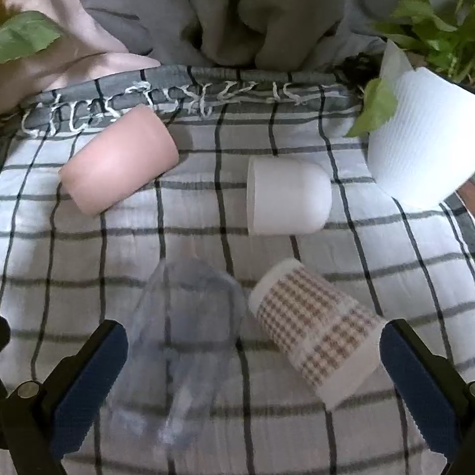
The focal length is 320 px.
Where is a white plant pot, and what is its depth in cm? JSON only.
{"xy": [442, 131], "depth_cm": 21.7}
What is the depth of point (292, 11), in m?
0.26
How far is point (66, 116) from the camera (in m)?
0.36
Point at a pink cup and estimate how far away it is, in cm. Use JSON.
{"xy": [134, 150], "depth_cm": 26.8}
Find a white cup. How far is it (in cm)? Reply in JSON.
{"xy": [289, 192], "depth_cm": 24.2}
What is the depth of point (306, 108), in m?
0.38
